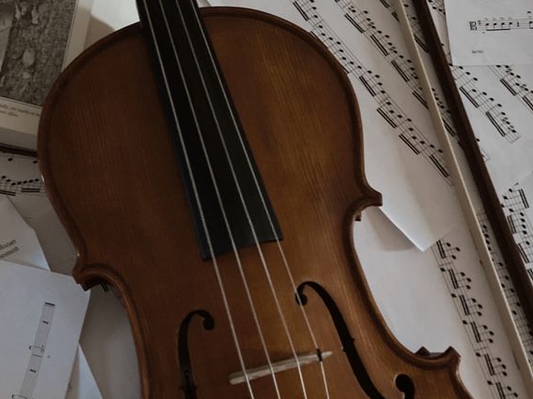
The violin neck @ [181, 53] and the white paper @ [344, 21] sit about 16.5 centimeters from each other.
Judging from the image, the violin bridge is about 5.3 centimeters long.
